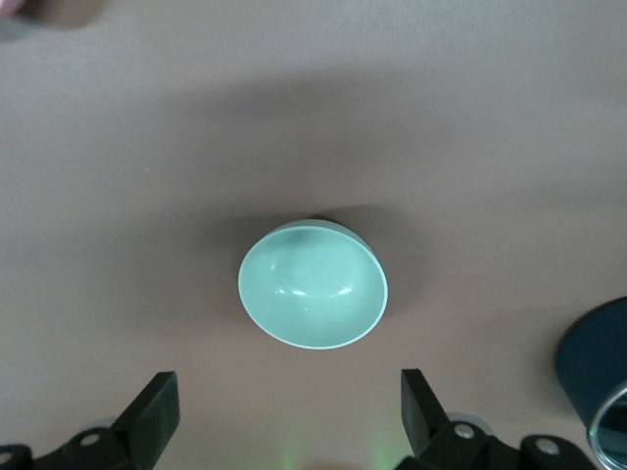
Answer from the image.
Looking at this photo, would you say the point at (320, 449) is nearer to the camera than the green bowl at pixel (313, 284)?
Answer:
no
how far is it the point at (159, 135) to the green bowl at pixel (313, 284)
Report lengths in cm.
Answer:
20.6 cm
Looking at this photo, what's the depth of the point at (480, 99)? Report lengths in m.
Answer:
0.300 m
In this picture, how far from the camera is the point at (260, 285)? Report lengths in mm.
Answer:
379 mm
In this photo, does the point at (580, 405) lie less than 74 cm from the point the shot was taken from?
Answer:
yes
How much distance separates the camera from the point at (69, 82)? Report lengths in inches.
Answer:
13.1 in
